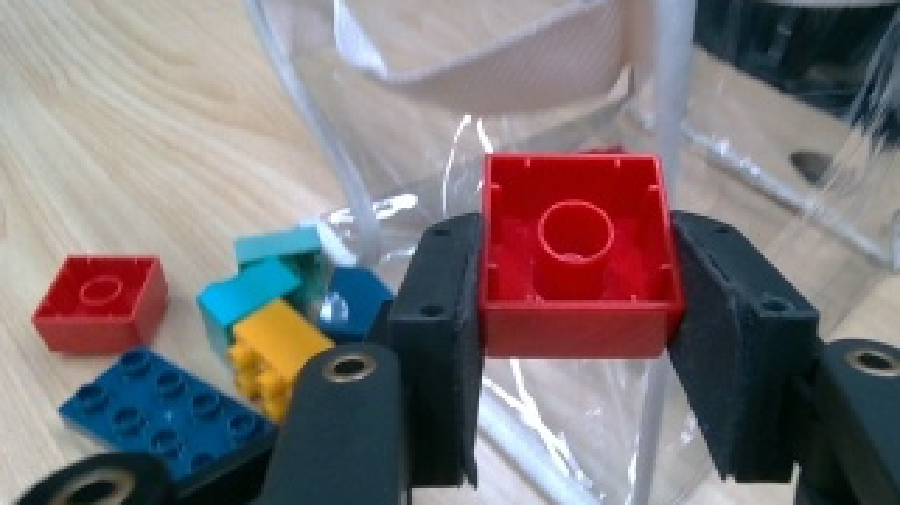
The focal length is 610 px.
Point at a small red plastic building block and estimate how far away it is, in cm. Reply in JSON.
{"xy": [99, 312], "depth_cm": 21.8}
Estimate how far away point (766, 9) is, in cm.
30.8
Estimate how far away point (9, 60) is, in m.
0.36
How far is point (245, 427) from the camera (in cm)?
20.3
